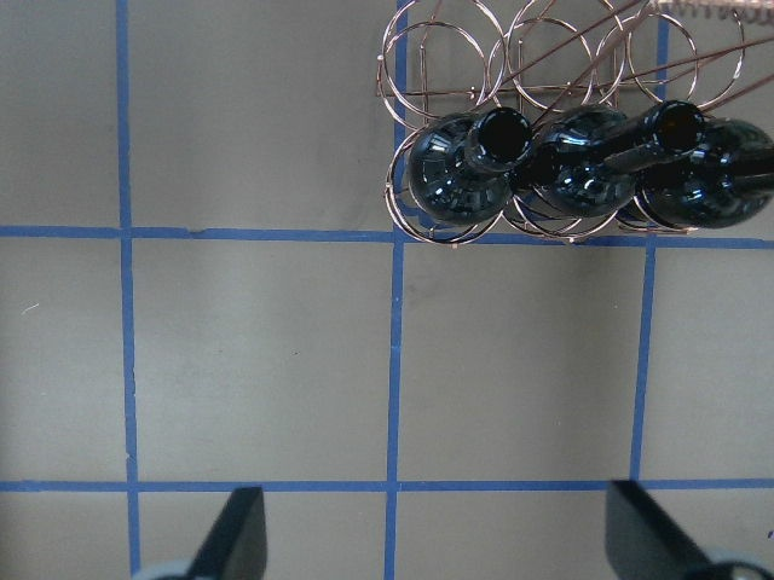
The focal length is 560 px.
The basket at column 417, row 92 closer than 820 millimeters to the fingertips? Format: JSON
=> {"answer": true}
